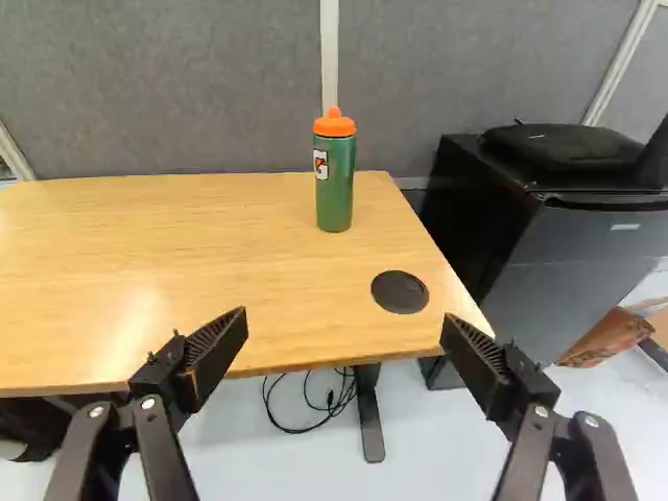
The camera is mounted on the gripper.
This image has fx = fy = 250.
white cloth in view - No.
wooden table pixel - column 189, row 252
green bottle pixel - column 334, row 188
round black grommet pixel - column 399, row 293
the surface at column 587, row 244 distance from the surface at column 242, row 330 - 71 cm.
